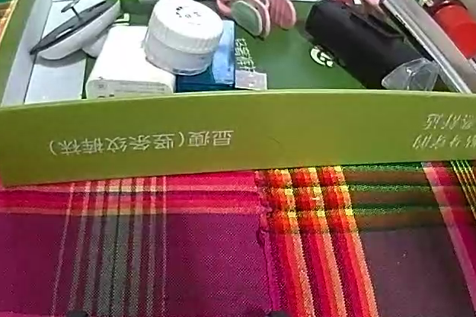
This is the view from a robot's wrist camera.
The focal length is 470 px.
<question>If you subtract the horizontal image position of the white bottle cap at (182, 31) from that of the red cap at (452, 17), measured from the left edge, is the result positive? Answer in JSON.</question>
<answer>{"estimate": "yes"}</answer>
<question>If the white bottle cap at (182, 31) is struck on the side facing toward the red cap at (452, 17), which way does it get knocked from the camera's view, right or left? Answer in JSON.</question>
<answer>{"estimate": "left"}</answer>
